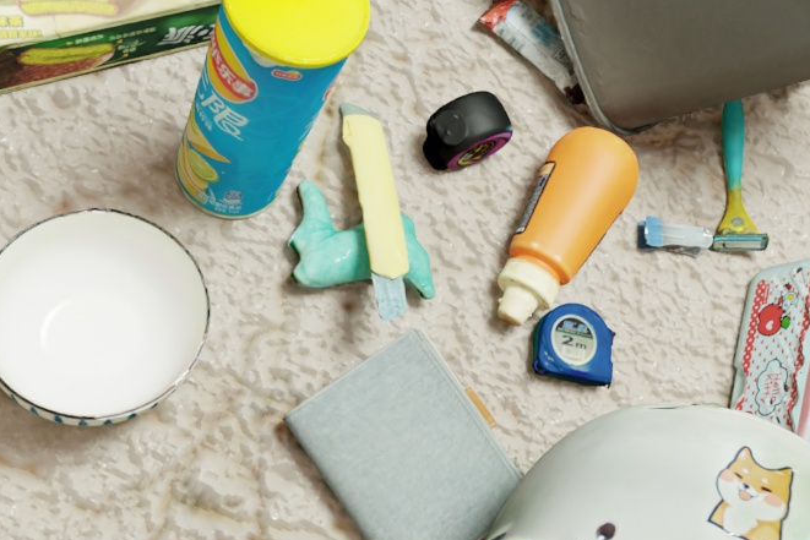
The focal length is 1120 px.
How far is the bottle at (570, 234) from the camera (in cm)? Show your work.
Opposite edges: (619, 137), (498, 317)
Physical span across the view ≈ 14.8 cm
Apparent span = √((619 − 498)² + (317 − 137)²) = 217 px
Depth = focal length × physical span ÷ apparent span = 1120 × 14.8 ÷ 217 = 76.4 cm
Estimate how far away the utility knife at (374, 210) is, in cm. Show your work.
Opposite edges: (356, 105), (402, 314)
Physical span across the view ≈ 13.6 cm
Apparent span = √((402 − 356)² + (314 − 105)²) = 214 px
Depth = focal length × physical span ÷ apparent span = 1120 × 13.6 ÷ 214 = 71.2 cm
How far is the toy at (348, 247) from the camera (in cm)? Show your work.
Opposite edges: (289, 246), (423, 246)
Physical span across the view ≈ 8.6 cm
Apparent span = 423 − 289 = 134 px
Depth = focal length × physical span ÷ apparent span = 1120 × 8.6 ÷ 134 = 71.9 cm
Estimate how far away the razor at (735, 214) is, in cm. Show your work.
Opposite edges: (740, 99), (731, 251)
Physical span across the view ≈ 11.8 cm
Apparent span = √((740 − 731)² + (251 − 99)²) = 152 px
Depth = focal length × physical span ÷ apparent span = 1120 × 11.8 ÷ 152 = 86.9 cm
